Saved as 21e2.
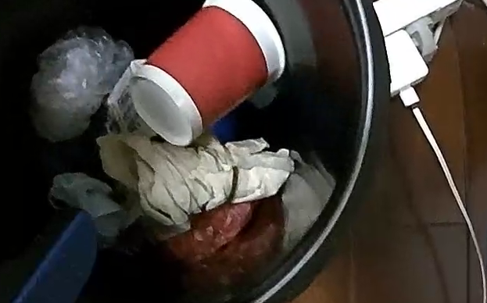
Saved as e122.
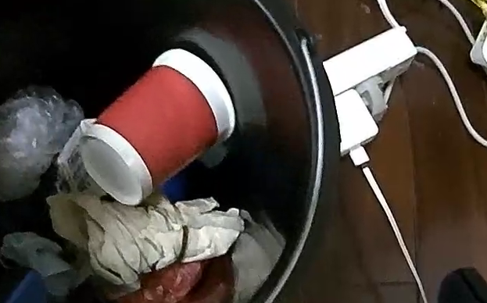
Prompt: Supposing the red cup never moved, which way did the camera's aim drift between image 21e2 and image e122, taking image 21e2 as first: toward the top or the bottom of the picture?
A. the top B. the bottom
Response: A.

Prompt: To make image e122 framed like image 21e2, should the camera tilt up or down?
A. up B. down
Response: B.

